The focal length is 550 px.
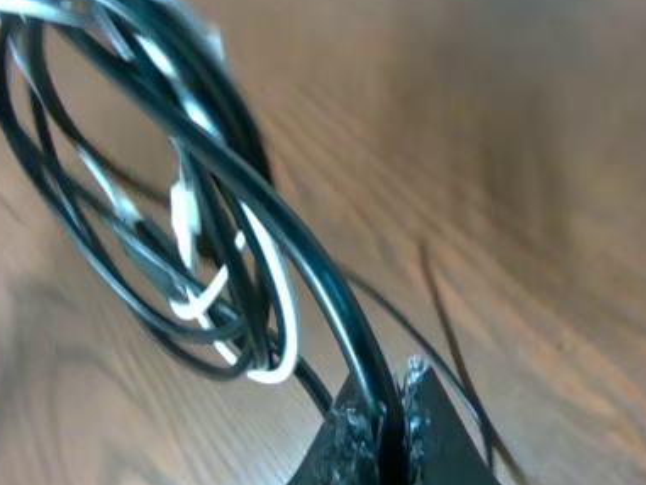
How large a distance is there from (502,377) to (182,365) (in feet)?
0.716

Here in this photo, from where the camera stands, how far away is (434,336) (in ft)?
1.000

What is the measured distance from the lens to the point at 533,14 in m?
0.347

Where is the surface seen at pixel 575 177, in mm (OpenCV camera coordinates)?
(142, -37, 295)

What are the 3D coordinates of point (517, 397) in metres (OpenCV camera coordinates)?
(0.098, 0.078, 0.271)

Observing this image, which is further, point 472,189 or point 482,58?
point 482,58

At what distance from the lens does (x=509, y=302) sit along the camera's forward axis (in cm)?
29.0

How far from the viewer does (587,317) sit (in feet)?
0.876

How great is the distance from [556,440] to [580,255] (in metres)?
0.094

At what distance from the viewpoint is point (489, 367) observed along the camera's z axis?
0.284 meters

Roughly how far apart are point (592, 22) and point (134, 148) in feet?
1.261

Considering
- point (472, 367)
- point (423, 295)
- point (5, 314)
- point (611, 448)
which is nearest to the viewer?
point (611, 448)

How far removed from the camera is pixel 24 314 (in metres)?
0.497

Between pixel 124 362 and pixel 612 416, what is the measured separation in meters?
0.326

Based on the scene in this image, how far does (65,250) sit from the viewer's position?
0.502 meters

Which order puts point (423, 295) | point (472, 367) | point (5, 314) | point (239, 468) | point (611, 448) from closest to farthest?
1. point (611, 448)
2. point (472, 367)
3. point (423, 295)
4. point (239, 468)
5. point (5, 314)

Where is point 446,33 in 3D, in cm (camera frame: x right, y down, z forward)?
(8.8, -14.9, 37.8)

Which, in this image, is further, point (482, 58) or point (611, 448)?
point (482, 58)

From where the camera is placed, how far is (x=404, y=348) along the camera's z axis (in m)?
0.311

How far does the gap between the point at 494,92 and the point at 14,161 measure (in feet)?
1.651

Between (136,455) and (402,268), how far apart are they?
0.218 m

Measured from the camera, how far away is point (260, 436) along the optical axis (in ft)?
1.111

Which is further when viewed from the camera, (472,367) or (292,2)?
(292,2)
